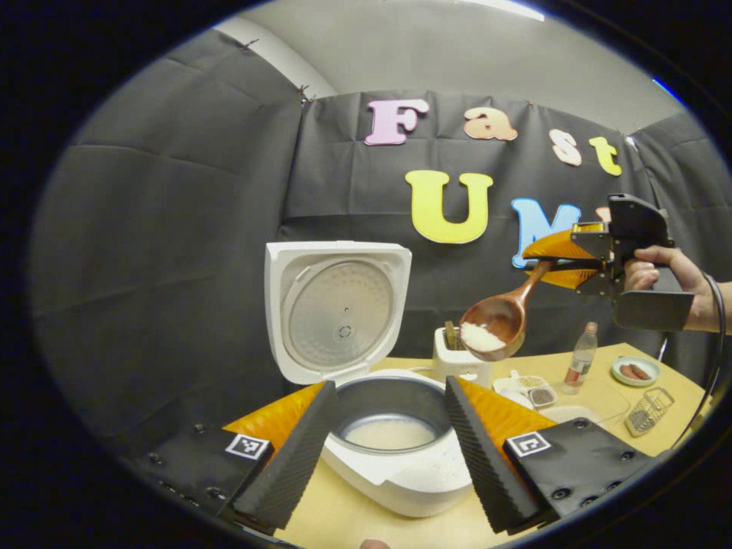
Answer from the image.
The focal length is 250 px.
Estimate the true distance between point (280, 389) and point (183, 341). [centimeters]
Straight line: 54.4 cm.
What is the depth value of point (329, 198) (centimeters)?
It's 98.1 cm away.
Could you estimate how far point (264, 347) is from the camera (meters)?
0.906 m.
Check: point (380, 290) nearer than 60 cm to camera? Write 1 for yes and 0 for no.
1
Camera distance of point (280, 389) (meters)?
Somewhere near 0.951 m.
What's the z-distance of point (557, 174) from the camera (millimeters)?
Estimated at 778 mm.
